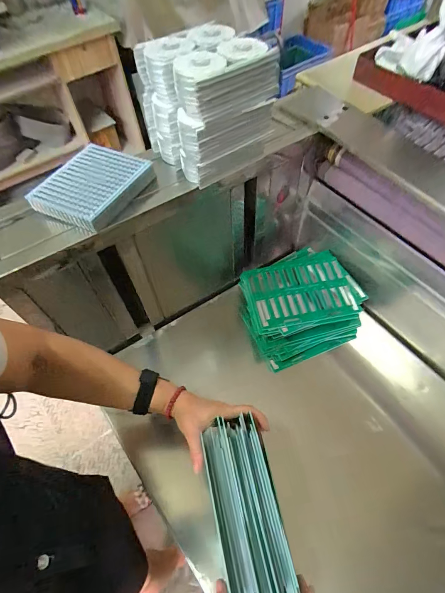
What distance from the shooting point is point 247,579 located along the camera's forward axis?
1.000 ft

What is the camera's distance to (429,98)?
0.692m

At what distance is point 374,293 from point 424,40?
47.6 centimetres

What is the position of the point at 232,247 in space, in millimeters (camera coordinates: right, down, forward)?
(27, -100, 754)

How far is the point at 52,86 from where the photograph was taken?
210.5 centimetres

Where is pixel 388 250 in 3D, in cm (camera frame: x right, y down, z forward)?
(35.3, -8.9, 67.2)

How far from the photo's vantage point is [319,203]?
0.735m

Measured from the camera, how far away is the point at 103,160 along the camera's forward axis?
1.795 feet

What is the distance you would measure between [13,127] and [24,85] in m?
0.271

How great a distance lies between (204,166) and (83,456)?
1.198 metres

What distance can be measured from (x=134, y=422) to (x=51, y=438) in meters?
0.730

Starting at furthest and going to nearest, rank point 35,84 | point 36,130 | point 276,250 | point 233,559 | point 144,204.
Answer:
point 36,130 > point 35,84 > point 276,250 > point 144,204 > point 233,559

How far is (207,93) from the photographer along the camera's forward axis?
43.6 centimetres

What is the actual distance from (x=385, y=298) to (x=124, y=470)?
1.089 metres

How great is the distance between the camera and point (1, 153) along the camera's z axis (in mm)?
2279

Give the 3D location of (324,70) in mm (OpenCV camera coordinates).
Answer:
(214, -450, 726)

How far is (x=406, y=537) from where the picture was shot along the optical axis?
0.596 m

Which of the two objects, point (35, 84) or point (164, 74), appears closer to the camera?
point (164, 74)

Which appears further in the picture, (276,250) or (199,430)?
(276,250)

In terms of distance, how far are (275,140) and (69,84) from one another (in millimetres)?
1937

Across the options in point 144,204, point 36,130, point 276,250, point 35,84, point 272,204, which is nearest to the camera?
point 144,204

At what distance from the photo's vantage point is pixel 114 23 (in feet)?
6.571
